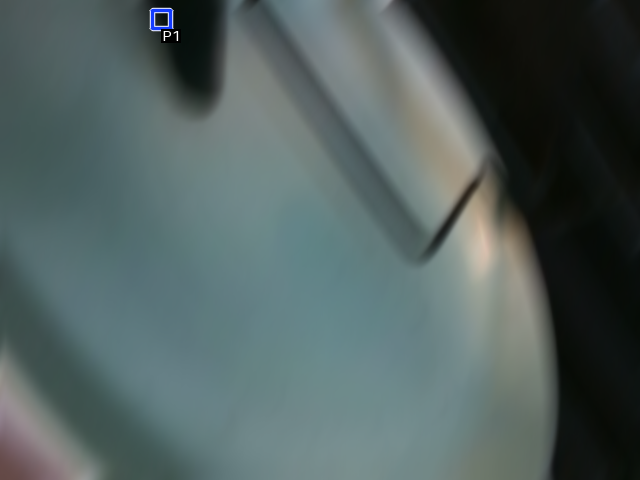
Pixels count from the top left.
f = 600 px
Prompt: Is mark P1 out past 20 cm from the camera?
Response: Nope.

